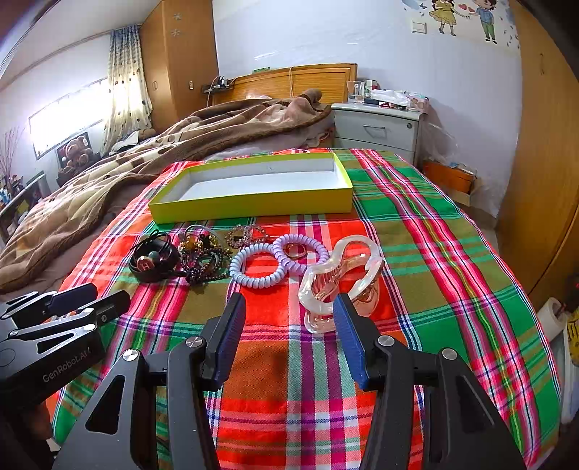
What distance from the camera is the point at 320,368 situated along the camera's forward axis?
0.128m

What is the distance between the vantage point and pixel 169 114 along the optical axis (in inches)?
66.52

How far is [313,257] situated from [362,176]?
219mm

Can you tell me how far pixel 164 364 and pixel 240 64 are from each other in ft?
7.464

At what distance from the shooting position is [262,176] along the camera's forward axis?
376 millimetres

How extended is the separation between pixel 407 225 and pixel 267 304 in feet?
0.610

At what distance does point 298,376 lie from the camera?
123mm

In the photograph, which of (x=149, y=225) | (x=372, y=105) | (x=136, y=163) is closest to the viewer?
(x=149, y=225)

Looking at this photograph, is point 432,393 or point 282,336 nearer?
point 432,393

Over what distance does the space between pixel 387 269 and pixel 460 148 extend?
128.8cm

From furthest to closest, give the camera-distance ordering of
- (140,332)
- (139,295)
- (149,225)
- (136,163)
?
(136,163) → (149,225) → (139,295) → (140,332)

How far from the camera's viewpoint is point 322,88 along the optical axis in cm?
117.0

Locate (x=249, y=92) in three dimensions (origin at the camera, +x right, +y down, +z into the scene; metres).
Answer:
(-0.321, -1.261, 1.539)

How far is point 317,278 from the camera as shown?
0.150 metres

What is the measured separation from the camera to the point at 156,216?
27.7cm

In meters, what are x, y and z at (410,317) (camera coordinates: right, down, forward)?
(0.095, 0.058, 0.148)

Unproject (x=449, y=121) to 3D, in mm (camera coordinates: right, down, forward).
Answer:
(922, -694, 876)

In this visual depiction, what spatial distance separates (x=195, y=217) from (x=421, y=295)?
0.903 ft

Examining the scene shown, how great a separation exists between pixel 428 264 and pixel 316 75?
146.9 cm

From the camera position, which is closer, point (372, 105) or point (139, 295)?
point (139, 295)

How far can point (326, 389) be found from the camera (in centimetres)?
11.6

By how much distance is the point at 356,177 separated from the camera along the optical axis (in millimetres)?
354

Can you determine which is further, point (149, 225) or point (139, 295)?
point (149, 225)
